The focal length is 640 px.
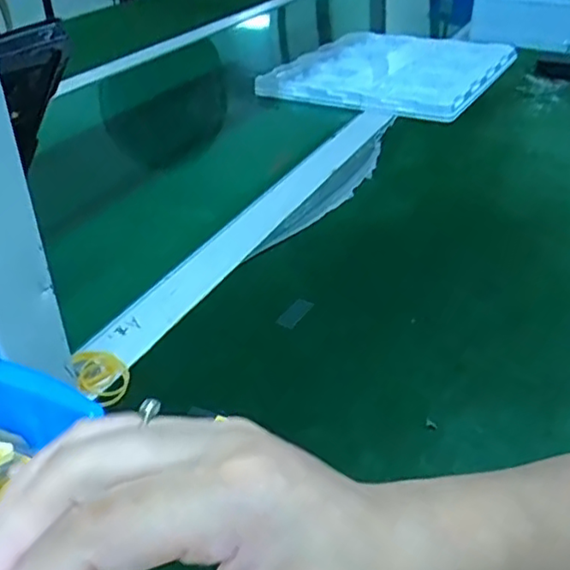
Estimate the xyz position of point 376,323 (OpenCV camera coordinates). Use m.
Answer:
(0.068, 0.028, 0.476)

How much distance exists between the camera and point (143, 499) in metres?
0.149

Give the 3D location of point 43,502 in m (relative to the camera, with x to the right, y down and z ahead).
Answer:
(-0.062, 0.056, 0.166)

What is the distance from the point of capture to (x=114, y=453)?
6.67 inches

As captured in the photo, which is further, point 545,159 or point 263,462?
point 545,159

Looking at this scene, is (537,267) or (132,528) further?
(537,267)

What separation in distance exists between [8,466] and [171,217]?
1854mm

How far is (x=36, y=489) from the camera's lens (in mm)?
168

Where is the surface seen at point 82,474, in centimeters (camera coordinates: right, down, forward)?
(-5.3, 4.9, 16.7)

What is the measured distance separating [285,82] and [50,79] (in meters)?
0.564

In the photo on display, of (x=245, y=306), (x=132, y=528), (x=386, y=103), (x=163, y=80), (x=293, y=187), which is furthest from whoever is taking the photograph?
(x=163, y=80)

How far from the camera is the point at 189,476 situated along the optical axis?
155 mm

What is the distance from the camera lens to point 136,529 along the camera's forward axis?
0.147 m

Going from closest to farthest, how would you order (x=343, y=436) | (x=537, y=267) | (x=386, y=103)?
(x=343, y=436)
(x=537, y=267)
(x=386, y=103)

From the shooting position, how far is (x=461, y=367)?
1.362 ft

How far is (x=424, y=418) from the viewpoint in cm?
37.8

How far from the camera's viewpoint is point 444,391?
391 millimetres

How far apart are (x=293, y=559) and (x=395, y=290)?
36.0 cm

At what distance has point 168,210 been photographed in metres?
2.112

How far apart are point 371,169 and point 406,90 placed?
0.729 feet

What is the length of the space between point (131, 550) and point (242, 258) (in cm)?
38.8
